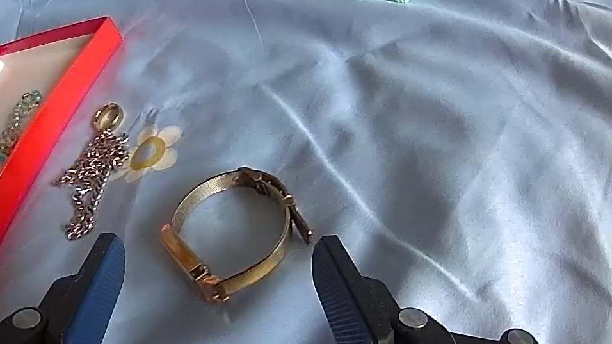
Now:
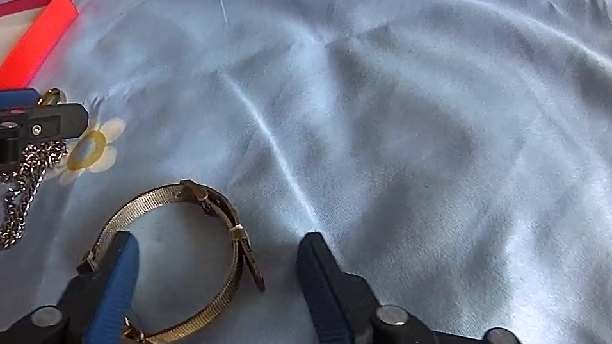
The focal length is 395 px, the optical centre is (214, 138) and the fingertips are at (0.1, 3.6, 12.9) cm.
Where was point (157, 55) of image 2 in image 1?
[204, 73]
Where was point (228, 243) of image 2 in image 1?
[280, 211]
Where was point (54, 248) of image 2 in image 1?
[128, 232]
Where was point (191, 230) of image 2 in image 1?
[247, 205]
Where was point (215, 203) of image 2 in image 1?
[268, 182]
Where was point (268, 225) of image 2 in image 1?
[310, 197]
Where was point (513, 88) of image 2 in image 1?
[497, 84]
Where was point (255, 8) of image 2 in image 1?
[285, 32]
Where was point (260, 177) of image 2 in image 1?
[302, 163]
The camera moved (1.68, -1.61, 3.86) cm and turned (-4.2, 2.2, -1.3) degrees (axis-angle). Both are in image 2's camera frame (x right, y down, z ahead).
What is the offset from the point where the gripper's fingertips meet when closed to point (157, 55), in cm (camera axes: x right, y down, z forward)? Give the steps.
Same point in image 1: (204, 73)
Lens distortion: small
With the camera's turn undone = (204, 73) rotated by (4.2, -2.2, 1.3) degrees = (190, 42)
Disparity in x = 190 - 157 = 33 px
Pixels from centre = 190 - 214 = -24 px
Depth = (focal length · move right - pixels from centre · move ahead) / disparity = (395 · 1.68 - (-24) · 3.86) / 33 = (663.6 - (-92.64)) / 33 = 756.24 / 33 = 22.9 cm
Right of the camera = (x - centre x) · depth / focal length = (157 - 214) · 22.9 / 395 = -3.3 cm
Down from the camera = (y - centre y) · depth / focal length = (55 - 138) · 22.9 / 395 = -4.8 cm
Offset = (right, down, depth) - fingertips = (-3.3, -4.8, 22.9) - (0.1, 3.6, 12.9) = (-3.4, -8.4, 10.0) cm
Would closing now pinch that exact spot? no
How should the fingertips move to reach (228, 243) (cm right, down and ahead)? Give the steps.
Same point in image 1: (280, 211)
Lens distortion: small
With the camera's turn undone = (280, 211) rotated by (4.2, -2.2, 1.3) degrees = (263, 182)
Disparity in y = 182 - 243 = -61 px
Pixels from centre = 182 - 138 = 44 px
Depth = (focal length · move down - pixels from centre · move ahead) / disparity = (395 · (-1.61) - 44 · 3.86) / (-61) = (-635.95 - 169.84) / (-61) = -805.79 / (-61) = 13.2 cm
Right of the camera = (x - centre x) · depth / focal length = (228 - 214) · 13.2 / 395 = 0.5 cm
Down from the camera = (y - centre y) · depth / focal length = (243 - 138) · 13.2 / 395 = 3.5 cm
Offset = (right, down, depth) - fingertips = (0.5, 3.5, 13.2) - (0.1, 3.6, 12.9) = (0.4, -0.1, 0.3) cm
Would closing now pinch that exact spot? yes
